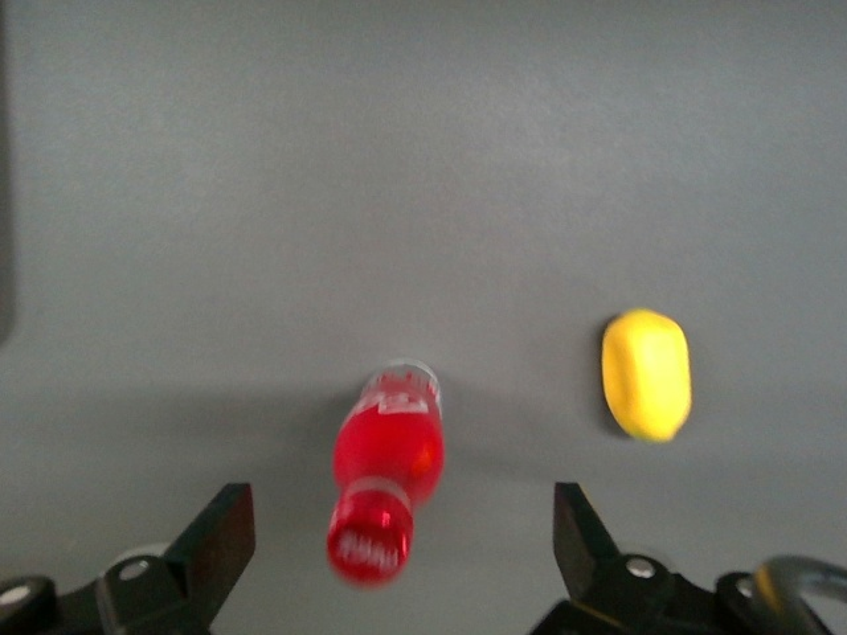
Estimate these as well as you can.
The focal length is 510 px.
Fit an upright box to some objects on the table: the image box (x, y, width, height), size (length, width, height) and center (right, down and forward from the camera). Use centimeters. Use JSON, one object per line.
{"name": "red bottle", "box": [327, 360, 116, 226], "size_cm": [4.4, 3.8, 19.4], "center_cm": [-1.4, 5.4, 25.1]}
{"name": "yellow object", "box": [602, 308, 90, 134], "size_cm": [8.0, 4.6, 4.1], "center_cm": [14.0, 3.5, 32.5]}

